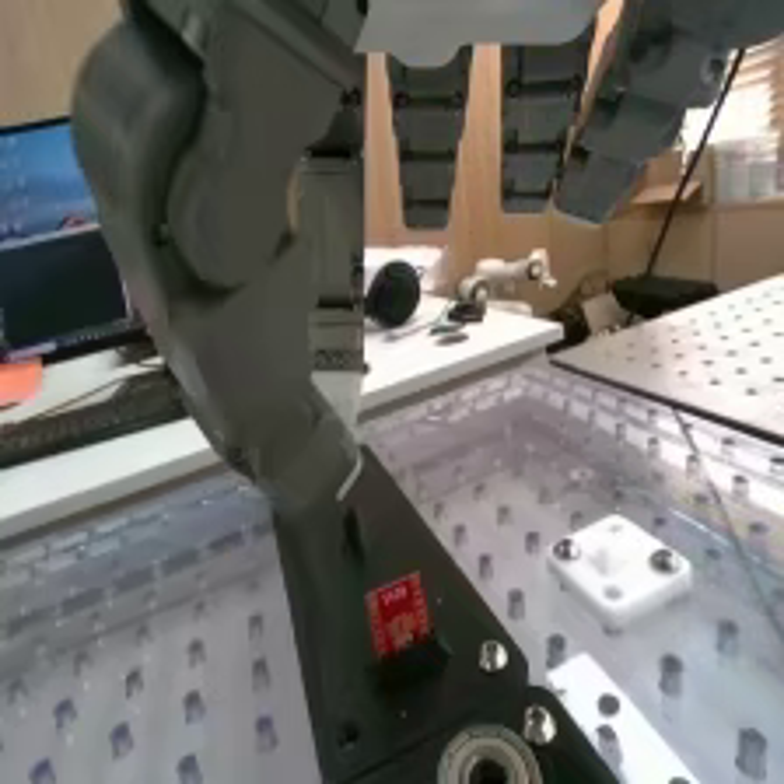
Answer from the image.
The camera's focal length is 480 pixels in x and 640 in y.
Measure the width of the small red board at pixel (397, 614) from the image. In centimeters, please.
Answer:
Probably around 1.9 cm.
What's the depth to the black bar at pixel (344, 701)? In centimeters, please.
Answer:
Roughly 15.6 cm.
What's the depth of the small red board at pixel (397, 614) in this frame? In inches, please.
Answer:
The depth is 6.4 in.
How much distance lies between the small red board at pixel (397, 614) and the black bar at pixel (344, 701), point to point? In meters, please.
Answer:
My estimate is 0.027 m.
